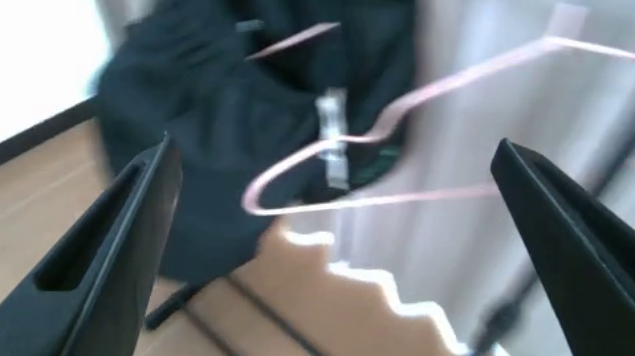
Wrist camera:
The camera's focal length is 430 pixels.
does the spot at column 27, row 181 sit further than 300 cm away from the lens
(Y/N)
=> N
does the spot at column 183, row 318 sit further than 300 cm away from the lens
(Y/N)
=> N
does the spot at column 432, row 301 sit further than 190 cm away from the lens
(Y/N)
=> N
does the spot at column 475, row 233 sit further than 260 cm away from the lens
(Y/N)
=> N
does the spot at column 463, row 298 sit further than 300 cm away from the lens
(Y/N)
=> N
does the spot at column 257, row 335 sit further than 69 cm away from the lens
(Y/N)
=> Y
